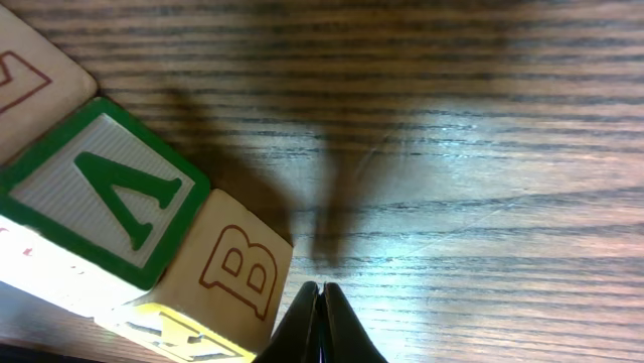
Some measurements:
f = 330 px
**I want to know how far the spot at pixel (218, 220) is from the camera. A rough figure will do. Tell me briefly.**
Somewhere near 8cm.

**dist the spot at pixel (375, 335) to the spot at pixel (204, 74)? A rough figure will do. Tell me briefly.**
Roughly 11cm.

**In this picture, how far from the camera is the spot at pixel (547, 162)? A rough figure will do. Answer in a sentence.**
I'd say 6cm.

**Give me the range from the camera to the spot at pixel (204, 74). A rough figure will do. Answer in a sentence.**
It's roughly 6cm from the lens.

